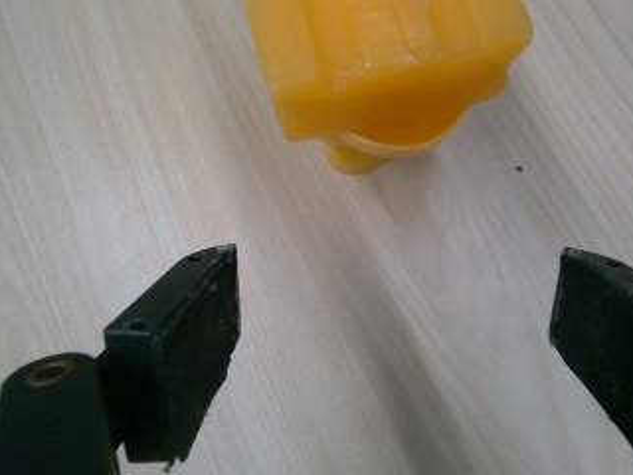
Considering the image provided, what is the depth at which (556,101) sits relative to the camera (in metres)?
0.188

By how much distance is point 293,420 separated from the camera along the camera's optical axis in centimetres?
16.7

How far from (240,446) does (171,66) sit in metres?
0.173

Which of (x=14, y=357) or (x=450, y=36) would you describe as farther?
(x=14, y=357)

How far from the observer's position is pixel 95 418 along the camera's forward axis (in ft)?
0.181

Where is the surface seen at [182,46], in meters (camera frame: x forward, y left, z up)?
(0.215, 0.064, 0.093)

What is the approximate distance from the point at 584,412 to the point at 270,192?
155 mm

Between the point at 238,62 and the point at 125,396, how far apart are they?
0.582 feet

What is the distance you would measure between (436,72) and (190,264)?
0.077 metres

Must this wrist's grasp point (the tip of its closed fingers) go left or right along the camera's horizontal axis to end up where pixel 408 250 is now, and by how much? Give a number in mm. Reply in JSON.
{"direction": "right", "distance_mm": 20}

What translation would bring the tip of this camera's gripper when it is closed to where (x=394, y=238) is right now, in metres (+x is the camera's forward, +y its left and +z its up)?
(0.068, -0.015, 0.006)

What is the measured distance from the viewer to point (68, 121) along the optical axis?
0.210 m

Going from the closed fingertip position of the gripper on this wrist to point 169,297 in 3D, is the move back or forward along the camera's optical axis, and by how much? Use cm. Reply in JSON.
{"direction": "back", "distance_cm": 3.6}

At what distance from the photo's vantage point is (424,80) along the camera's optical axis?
11.1cm

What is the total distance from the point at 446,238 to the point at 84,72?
0.188 meters

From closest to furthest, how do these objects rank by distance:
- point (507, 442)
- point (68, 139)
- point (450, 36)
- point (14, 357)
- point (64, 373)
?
point (64, 373) < point (450, 36) < point (507, 442) < point (14, 357) < point (68, 139)

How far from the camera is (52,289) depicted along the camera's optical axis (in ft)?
0.621

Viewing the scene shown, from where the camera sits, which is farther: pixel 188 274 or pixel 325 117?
pixel 325 117

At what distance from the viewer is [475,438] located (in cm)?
15.8

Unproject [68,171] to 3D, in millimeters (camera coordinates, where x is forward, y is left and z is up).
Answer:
(203, 111, 30)

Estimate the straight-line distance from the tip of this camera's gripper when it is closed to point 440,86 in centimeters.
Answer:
5.0

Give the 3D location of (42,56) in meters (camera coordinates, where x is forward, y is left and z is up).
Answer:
(0.221, 0.133, 0.088)

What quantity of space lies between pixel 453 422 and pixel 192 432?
118 millimetres

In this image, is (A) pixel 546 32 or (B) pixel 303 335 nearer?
(B) pixel 303 335

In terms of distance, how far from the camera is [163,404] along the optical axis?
0.225 ft

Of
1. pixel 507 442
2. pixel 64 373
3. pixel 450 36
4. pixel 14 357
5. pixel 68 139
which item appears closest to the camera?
pixel 64 373

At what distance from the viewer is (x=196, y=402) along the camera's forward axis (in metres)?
0.078
